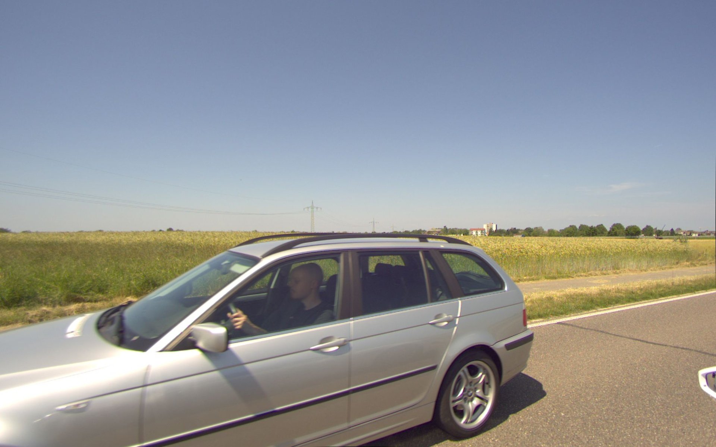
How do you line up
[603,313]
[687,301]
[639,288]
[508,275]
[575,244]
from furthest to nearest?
[575,244] → [639,288] → [687,301] → [603,313] → [508,275]

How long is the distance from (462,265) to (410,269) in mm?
1050

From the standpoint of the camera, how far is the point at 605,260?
66.0 ft

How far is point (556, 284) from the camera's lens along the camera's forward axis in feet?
11.1

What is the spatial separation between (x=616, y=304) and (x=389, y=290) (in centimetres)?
592

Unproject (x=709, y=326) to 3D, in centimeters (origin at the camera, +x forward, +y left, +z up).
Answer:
(583, -554, -153)

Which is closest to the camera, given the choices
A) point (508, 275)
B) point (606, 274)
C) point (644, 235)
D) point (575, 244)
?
point (508, 275)

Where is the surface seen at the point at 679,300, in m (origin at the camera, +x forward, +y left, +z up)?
(8.11, -7.03, -1.58)

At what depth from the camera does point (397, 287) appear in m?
4.26

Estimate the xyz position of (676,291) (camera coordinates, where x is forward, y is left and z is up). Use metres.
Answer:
(9.35, -8.04, -1.60)

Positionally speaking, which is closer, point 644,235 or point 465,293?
point 465,293

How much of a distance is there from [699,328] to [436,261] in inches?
218

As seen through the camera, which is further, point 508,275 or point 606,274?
point 606,274

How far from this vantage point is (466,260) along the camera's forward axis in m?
3.39

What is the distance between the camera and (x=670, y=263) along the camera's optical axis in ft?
72.4

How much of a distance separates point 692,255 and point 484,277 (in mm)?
33226

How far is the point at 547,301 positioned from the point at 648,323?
424 centimetres

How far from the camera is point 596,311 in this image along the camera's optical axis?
12.5 feet

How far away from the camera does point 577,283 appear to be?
371 cm

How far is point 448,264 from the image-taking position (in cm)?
289

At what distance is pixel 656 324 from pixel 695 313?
1.62 metres

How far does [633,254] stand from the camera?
22009 mm
